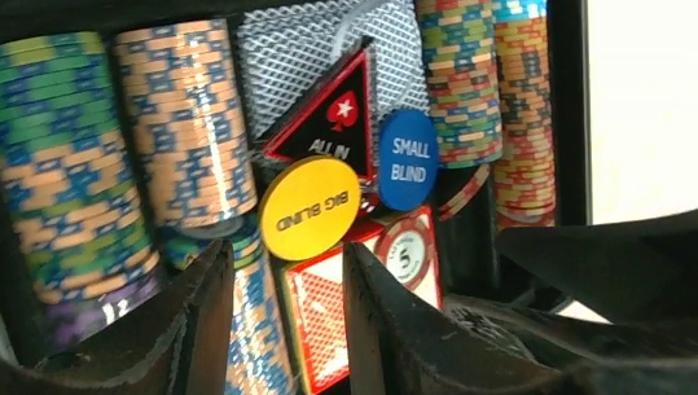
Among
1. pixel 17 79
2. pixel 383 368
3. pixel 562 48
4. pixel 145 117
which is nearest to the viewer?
pixel 383 368

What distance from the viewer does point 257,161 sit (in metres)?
0.215

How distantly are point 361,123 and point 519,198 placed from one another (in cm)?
12.8

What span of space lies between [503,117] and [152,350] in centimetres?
26.7

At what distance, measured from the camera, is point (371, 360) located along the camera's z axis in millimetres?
98

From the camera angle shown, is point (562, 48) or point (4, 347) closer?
point (4, 347)

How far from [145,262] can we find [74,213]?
0.096 ft

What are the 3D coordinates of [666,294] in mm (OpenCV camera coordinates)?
(134, 41, 254)

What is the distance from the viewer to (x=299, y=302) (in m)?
0.246

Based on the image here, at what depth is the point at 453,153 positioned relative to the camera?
0.938ft

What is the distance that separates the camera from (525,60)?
0.300m

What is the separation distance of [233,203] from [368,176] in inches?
3.01

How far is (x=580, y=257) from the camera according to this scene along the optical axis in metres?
0.270

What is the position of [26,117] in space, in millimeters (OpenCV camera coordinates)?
(-91, -23, 148)

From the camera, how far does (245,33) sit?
0.208m

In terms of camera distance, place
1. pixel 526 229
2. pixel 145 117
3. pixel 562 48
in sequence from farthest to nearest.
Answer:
1. pixel 562 48
2. pixel 526 229
3. pixel 145 117

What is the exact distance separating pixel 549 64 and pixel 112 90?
0.251m

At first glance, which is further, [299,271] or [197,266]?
[299,271]

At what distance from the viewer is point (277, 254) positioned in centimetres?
23.3

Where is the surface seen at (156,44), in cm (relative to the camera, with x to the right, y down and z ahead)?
(-6.1, -4.8, 17.1)

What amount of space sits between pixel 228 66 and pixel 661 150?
1.536ft

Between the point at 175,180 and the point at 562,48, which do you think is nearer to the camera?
the point at 175,180

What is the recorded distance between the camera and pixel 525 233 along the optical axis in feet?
0.940
